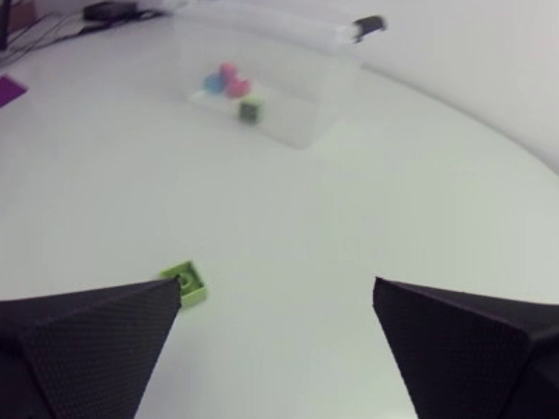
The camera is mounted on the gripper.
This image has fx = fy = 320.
> Looking at this photo, what's the depth of pixel 312,140? Reply in plain English.
Somewhere near 41.8 cm.
> What's the camera's distance to pixel 194,49? Reply in plain English.
Looks like 40.6 cm.
> Which of pixel 260,161 and pixel 211,409 is at the front, depth-wise? Reply in plain English.
Pixel 211,409 is closer.
